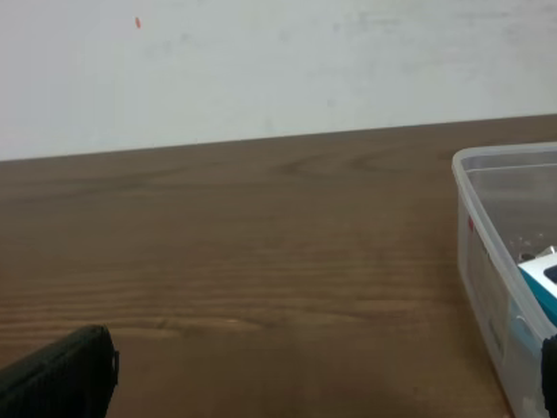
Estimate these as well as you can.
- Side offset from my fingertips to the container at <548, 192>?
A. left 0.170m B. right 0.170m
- B. right 0.170m
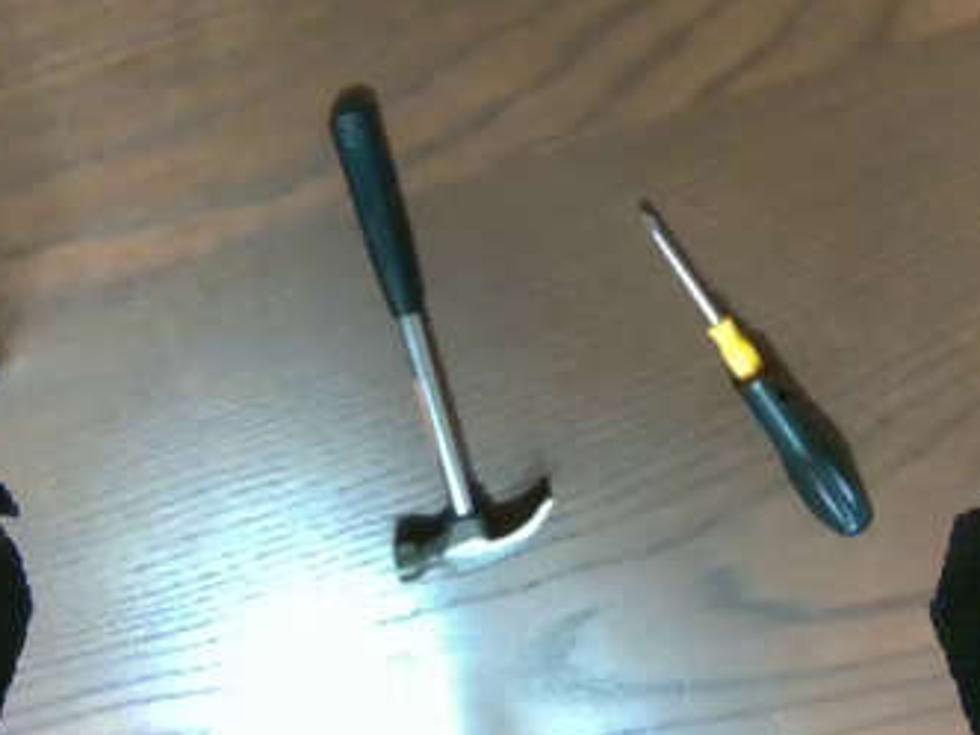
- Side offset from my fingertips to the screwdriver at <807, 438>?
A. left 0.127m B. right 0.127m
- B. right 0.127m
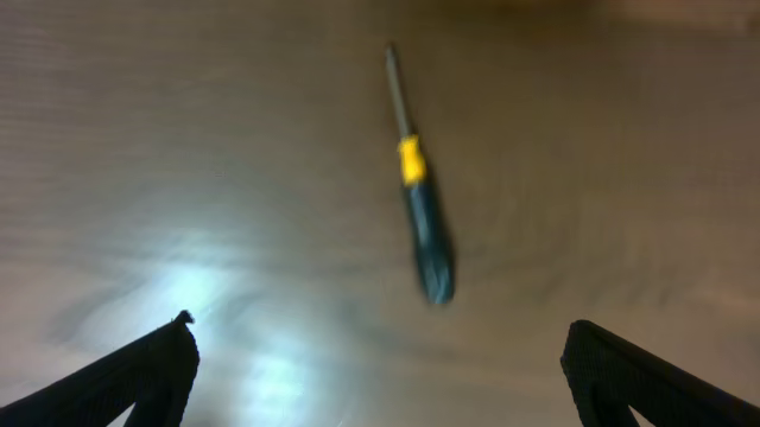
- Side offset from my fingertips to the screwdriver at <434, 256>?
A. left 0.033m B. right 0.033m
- B. right 0.033m
